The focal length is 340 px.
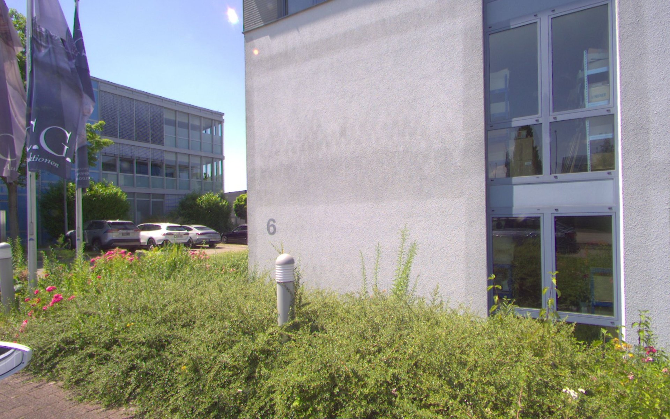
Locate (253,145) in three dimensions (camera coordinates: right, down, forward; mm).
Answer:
(-2122, -1754, 8835)

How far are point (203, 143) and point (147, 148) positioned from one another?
5302mm

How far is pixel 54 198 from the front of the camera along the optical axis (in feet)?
67.8

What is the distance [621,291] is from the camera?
5290 mm

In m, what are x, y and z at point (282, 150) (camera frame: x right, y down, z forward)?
(-1.30, -1.53, 8.37)

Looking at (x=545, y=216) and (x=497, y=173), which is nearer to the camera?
(x=545, y=216)

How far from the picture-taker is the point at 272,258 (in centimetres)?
855

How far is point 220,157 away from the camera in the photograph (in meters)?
33.8

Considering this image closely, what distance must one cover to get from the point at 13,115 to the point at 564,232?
1032 cm

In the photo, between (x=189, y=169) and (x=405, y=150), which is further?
(x=189, y=169)

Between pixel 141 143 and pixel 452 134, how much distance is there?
2830 cm

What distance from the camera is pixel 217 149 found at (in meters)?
33.9

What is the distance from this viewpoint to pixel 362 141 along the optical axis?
7.29 meters

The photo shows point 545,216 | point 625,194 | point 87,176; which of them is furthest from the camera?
point 87,176

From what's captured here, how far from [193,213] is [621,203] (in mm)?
27539

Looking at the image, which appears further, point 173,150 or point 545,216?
point 173,150

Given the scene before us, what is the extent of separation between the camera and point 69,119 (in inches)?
235

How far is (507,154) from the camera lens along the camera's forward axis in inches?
257

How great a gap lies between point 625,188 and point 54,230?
85.7 feet

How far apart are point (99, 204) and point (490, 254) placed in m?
23.4

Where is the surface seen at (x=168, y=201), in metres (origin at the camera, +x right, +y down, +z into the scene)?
(-14.47, -1.15, 29.70)

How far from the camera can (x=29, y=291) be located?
586 centimetres

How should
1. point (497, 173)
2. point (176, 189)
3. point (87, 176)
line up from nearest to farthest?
point (497, 173)
point (87, 176)
point (176, 189)
